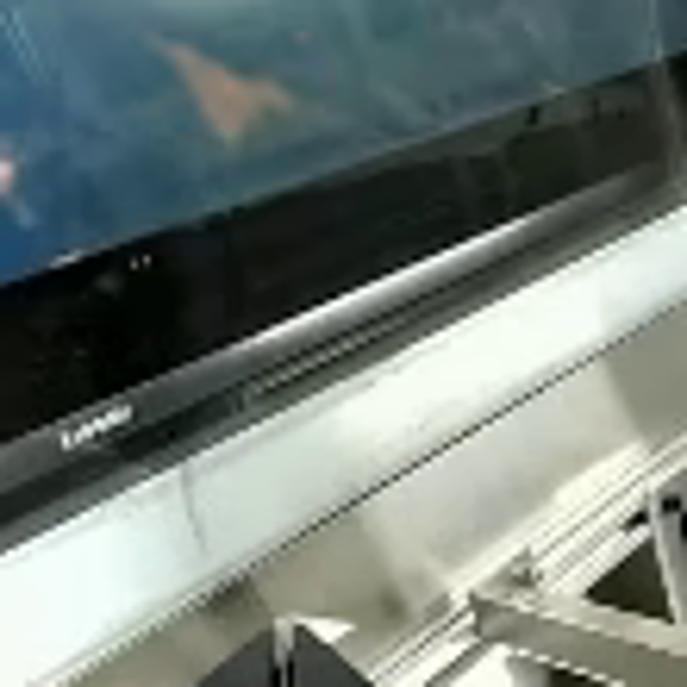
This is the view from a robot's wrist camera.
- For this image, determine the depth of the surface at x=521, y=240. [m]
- 0.605 metres
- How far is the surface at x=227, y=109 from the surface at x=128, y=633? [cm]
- 17.2 centimetres
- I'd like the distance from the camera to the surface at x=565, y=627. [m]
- 0.477 metres
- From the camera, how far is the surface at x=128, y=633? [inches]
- 16.5 inches
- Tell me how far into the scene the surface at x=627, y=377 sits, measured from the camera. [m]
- 0.643 metres
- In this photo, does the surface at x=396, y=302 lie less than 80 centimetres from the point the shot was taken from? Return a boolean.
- True
